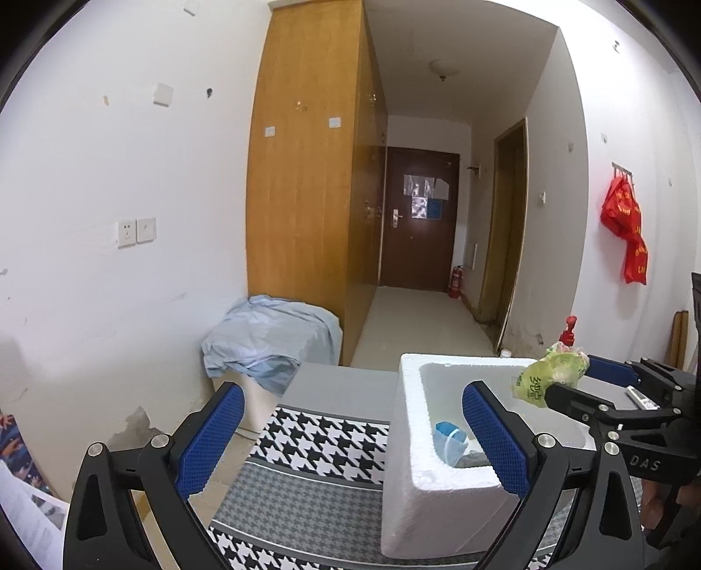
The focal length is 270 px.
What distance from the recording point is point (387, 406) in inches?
17.30

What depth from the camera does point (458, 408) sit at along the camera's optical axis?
28.7cm

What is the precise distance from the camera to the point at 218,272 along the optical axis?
47.50 inches

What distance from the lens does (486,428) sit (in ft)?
0.287

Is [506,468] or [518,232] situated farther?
[518,232]

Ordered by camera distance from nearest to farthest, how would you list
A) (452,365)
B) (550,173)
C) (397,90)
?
(452,365) → (550,173) → (397,90)

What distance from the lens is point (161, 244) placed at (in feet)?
2.648

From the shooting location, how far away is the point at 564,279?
1.208 metres

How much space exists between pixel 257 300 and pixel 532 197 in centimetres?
203.9

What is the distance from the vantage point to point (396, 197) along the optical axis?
3547 mm

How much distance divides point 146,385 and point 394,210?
3.554 meters

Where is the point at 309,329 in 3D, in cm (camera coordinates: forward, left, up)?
(124.9, 19.9, -11.3)

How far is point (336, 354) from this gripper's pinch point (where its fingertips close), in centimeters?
129.0

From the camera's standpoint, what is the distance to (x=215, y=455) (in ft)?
0.261

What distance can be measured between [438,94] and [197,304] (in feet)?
10.417

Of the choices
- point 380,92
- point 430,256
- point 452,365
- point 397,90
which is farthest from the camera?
point 430,256

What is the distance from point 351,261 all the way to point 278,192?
1.855 ft

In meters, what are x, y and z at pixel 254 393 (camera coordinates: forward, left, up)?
(1.069, 0.425, -0.381)

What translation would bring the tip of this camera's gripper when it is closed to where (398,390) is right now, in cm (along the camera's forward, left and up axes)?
(13.1, -4.7, -5.2)

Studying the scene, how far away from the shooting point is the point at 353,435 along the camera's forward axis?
37.2 centimetres

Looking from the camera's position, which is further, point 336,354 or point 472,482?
point 336,354

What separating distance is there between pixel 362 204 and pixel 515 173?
1.749 metres

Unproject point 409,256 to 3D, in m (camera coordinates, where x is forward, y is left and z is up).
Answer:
(3.774, -0.820, 0.689)

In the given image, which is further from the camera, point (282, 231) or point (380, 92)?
point (380, 92)

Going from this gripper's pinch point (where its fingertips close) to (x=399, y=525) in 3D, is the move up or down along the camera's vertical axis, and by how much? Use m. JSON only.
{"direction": "down", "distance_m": 0.132}

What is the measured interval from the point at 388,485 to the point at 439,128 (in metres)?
4.128

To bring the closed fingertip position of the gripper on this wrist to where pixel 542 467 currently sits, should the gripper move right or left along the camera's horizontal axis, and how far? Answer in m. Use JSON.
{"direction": "right", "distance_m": 0.056}
